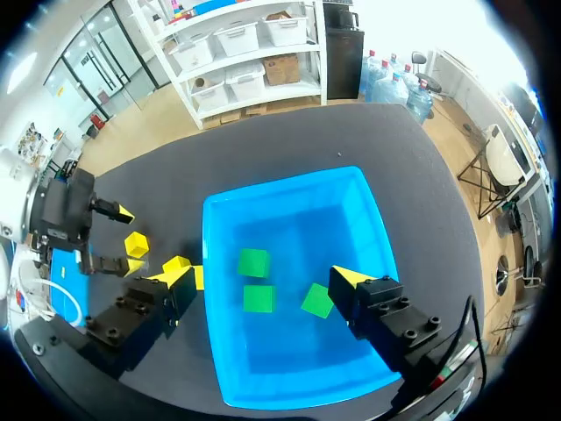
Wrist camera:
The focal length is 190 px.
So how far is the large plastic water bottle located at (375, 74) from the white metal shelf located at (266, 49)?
831 mm

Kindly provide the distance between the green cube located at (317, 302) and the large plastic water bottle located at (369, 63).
1676 mm

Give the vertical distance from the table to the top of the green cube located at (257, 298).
38 mm

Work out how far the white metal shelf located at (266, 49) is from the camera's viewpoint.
921 mm

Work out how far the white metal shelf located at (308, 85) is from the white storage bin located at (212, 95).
774 mm

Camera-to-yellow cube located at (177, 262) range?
205 mm

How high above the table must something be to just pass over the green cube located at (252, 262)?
34 mm

